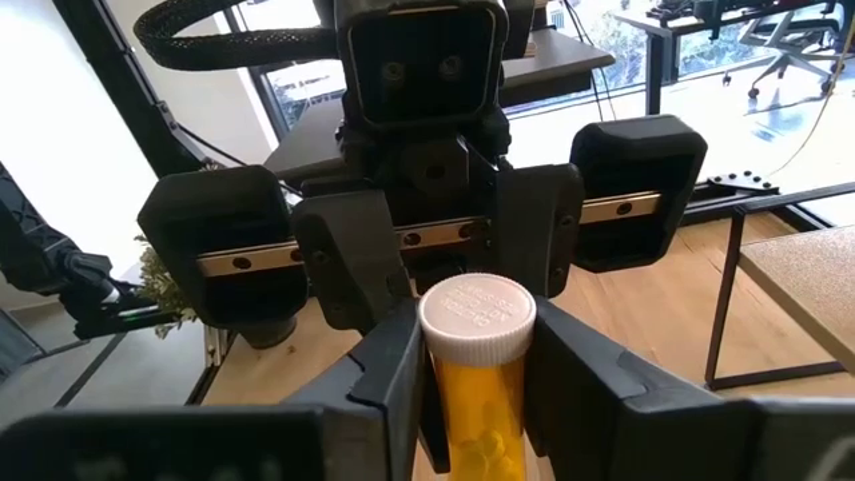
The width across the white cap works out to 0.9 inches.
